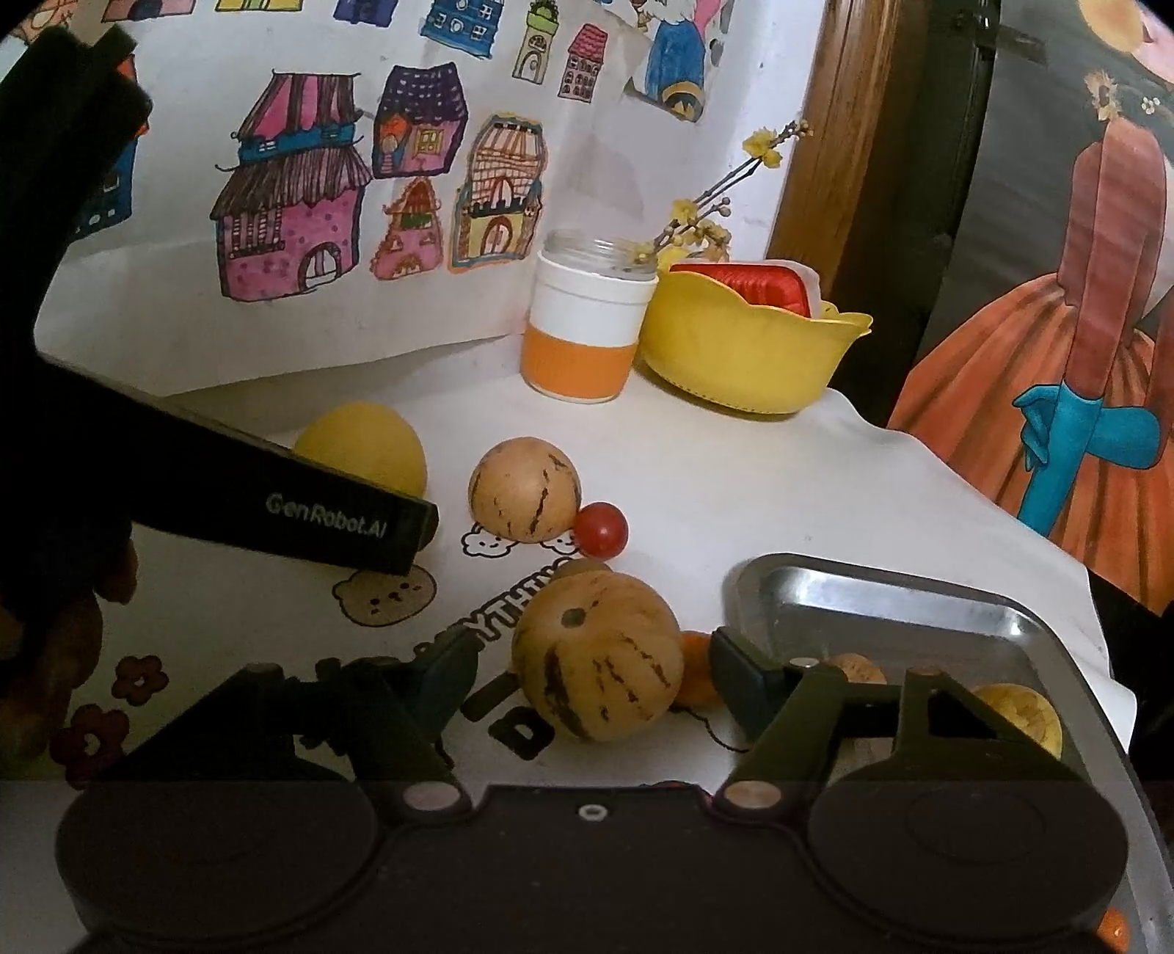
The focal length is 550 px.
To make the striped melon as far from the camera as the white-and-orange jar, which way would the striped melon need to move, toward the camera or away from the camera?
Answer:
away from the camera
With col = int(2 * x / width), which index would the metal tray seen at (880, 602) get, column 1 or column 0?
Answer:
column 1
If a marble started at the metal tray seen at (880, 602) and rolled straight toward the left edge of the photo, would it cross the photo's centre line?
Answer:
yes
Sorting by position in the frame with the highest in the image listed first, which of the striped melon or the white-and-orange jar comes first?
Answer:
the white-and-orange jar
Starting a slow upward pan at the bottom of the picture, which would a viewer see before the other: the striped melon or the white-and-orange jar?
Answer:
the striped melon
